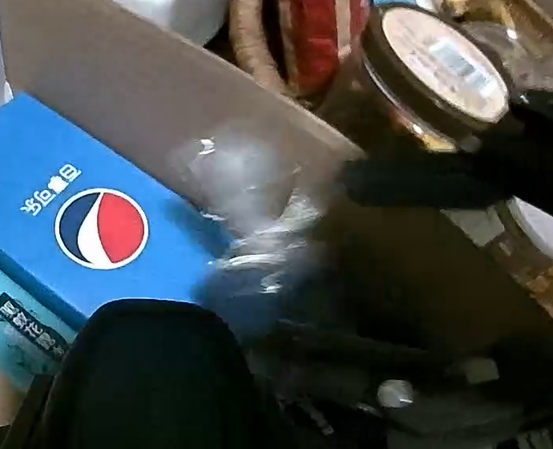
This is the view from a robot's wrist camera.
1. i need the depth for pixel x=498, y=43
Around 321 mm
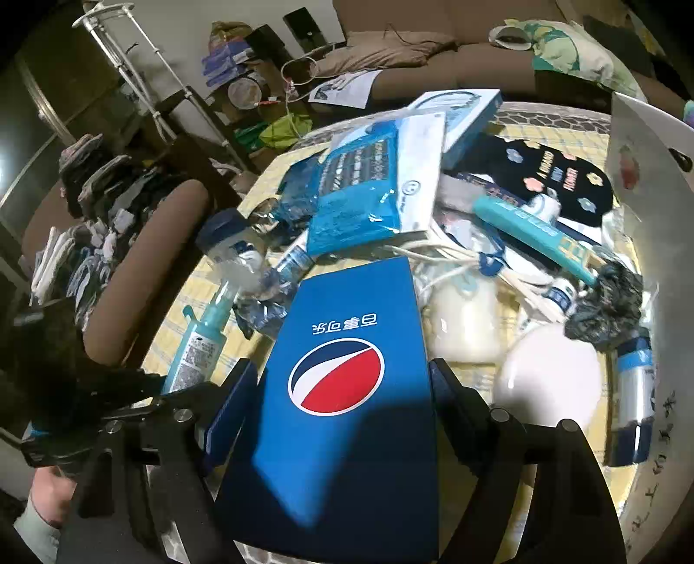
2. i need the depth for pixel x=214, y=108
Around 1364 mm
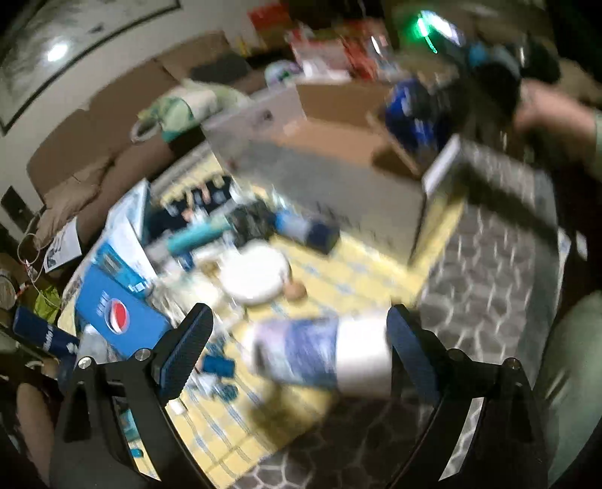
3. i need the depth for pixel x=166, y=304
Around 240 mm
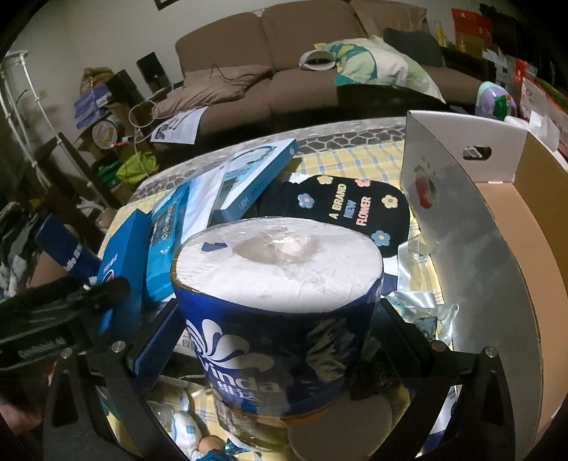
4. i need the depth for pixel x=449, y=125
Around 173 mm
